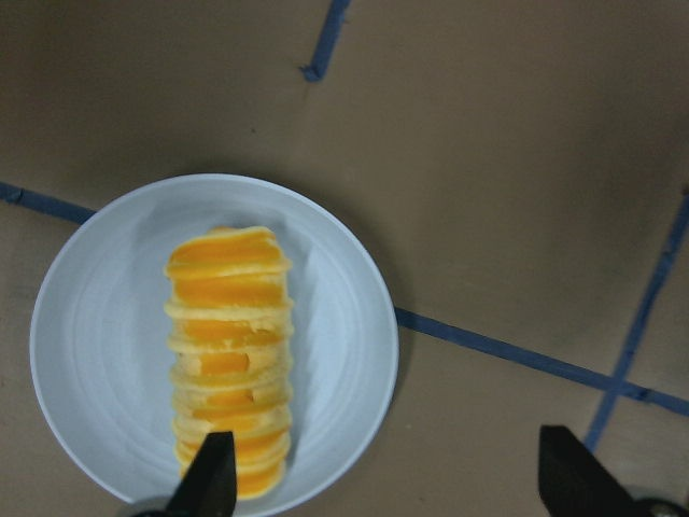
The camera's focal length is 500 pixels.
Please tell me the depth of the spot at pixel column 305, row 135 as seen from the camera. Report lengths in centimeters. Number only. 28.7
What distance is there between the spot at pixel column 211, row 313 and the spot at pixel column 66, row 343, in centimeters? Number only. 9.9
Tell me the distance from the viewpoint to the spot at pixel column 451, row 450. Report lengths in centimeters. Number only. 31.7
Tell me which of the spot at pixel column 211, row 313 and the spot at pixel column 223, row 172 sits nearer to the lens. spot at pixel column 211, row 313
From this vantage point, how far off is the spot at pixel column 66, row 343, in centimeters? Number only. 28.1
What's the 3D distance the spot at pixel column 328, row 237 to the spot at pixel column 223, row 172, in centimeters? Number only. 7.2
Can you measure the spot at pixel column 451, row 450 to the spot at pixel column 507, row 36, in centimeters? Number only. 25.5
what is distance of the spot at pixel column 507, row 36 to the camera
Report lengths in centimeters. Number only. 28.7
